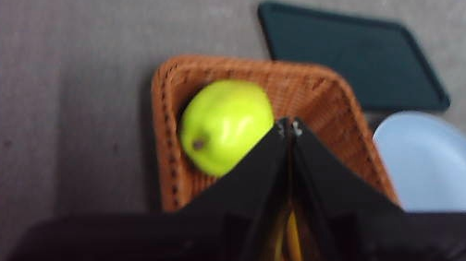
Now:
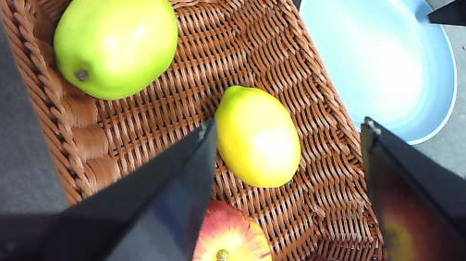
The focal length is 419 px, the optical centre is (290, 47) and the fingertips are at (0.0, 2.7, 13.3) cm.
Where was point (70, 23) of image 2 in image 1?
[200, 102]
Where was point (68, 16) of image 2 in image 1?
[199, 97]
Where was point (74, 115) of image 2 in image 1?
[184, 177]
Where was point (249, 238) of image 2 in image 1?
out of view
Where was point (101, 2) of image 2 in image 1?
[225, 91]
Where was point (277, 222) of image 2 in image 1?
out of view
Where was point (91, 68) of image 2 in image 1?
[208, 140]
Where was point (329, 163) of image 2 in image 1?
out of view
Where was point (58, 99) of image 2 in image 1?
[179, 158]
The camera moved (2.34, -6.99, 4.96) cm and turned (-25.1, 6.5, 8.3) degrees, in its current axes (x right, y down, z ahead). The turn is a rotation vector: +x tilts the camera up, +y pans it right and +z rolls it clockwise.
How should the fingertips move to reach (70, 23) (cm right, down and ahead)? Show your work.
In image 1: (200, 102)
Lens distortion: small
Without the rotation = (200, 102) rotated by (25.1, -6.5, -8.3) degrees = (140, -69)
Parallax in y = -69 - 23 = -92 px
Pixels from centre = -69 - 47 = -116 px
Depth = (focal length * move down - pixels from centre * move ahead) / parallax = (419 * (-6.99) - (-116) * 4.96) / (-92) = (-2928.81 - (-575.36)) / (-92) = -2353.45 / (-92) = 25.6 cm
Right of the camera = (x - centre x) * depth / focal length = (70 - 290) * 25.6 / 419 = -13.4 cm
Down from the camera = (y - centre y) * depth / focal length = (23 - 47) * 25.6 / 419 = -1.5 cm
From the fingertips = (right, down, depth) - fingertips = (-13.4, -1.5, 25.6) - (0.0, 2.7, 13.3) = (-13.4, -4.2, 12.3) cm
Between the fingers? no
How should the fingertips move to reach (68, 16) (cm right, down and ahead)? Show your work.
In image 1: (199, 97)
Lens distortion: small
Without the rotation = (199, 97) rotated by (25.1, -6.5, -8.3) degrees = (137, -75)
Parallax in y = -75 - 16 = -91 px
Pixels from centre = -75 - 47 = -122 px
Depth = (focal length * move down - pixels from centre * move ahead) / parallax = (419 * (-6.99) - (-122) * 4.96) / (-91) = (-2928.81 - (-605.12)) / (-91) = -2323.69 / (-91) = 25.5 cm
Right of the camera = (x - centre x) * depth / focal length = (68 - 290) * 25.5 / 419 = -13.5 cm
Down from the camera = (y - centre y) * depth / focal length = (16 - 47) * 25.5 / 419 = -1.9 cm
From the fingertips = (right, down, depth) - fingertips = (-13.5, -1.9, 25.5) - (0.0, 2.7, 13.3) = (-13.5, -4.6, 12.2) cm
Between the fingers? no
